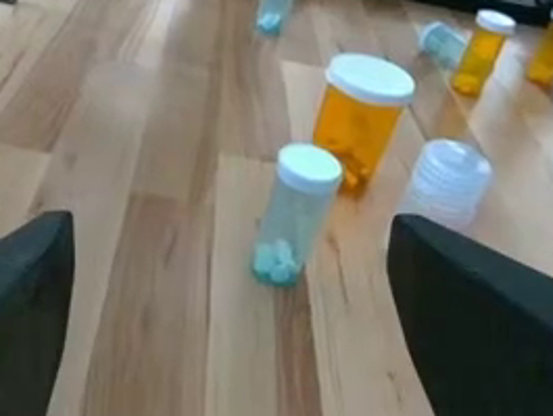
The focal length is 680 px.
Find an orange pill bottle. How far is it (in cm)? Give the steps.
Location: (372, 88)
Edges: (323, 106), (390, 138)
Size in pixels = sqrt((390 - 323)^2 + (138 - 106)^2) = 74 px
Real size: about 3.9 cm
Depth = focal length * real size / size in pixels = 680 * 3.9 / 74 = 35.8 cm
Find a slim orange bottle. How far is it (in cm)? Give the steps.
Location: (497, 26)
Edges: (467, 95), (499, 14)
Size in pixels = sqrt((499 - 467)^2 + (95 - 14)^2) = 87 px
Real size: about 6.5 cm
Depth = focal length * real size / size in pixels = 680 * 6.5 / 87 = 50.8 cm
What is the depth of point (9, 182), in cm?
33.3
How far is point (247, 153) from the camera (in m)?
0.39
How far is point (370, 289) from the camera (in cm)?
31.6
